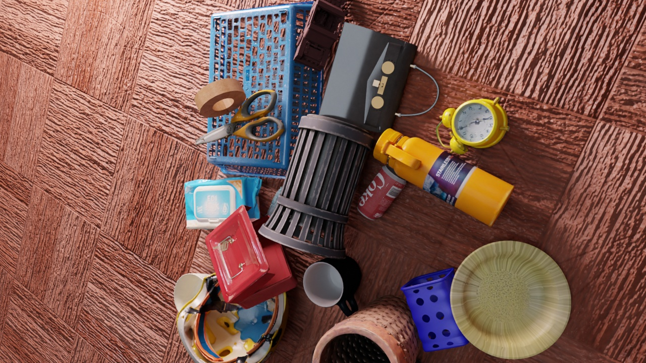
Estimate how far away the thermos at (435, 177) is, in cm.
78.0
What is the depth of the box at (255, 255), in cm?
91.0
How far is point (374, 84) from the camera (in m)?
0.811
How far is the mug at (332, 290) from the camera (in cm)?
88.2
